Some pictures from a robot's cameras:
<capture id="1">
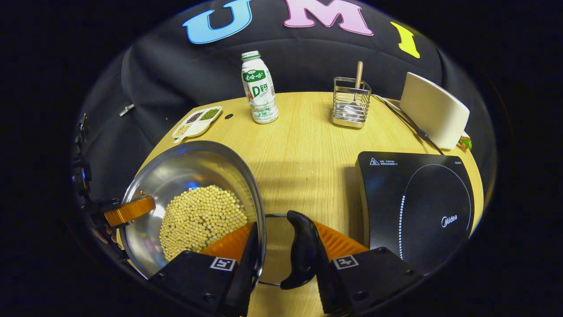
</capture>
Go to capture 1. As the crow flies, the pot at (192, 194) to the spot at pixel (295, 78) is 590 mm.
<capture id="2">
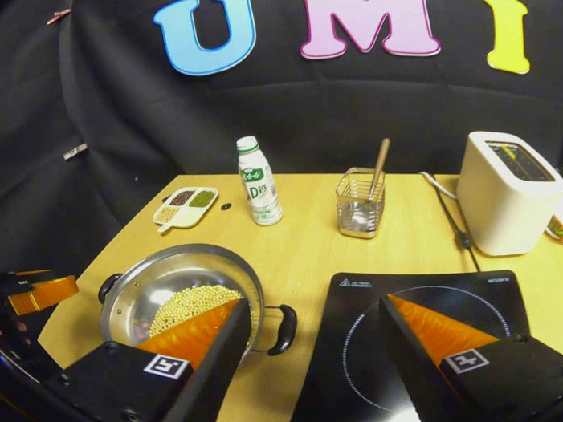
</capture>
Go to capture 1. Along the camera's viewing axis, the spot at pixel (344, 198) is 181 mm out.
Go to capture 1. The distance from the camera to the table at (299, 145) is 267 mm.
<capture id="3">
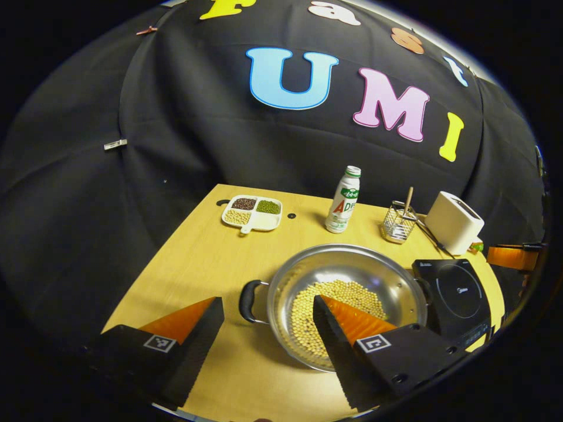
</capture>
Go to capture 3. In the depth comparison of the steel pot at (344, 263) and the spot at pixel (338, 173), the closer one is the steel pot at (344, 263).
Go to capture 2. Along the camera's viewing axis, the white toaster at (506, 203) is 266 mm out.
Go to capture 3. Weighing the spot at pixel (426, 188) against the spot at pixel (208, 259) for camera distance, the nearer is the spot at pixel (208, 259).
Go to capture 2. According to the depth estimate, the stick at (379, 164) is 455 mm from the camera.
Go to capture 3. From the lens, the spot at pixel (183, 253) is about 367 mm away.
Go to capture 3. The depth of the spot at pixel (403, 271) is 300 mm.
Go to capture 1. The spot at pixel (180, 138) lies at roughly 330 mm from the camera.
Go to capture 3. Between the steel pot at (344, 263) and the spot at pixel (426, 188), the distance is 701 mm.
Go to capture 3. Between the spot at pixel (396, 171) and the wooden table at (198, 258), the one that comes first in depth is the wooden table at (198, 258).
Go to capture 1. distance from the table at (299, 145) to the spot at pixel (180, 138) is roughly 335 mm
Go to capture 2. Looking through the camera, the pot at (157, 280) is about 393 mm away.
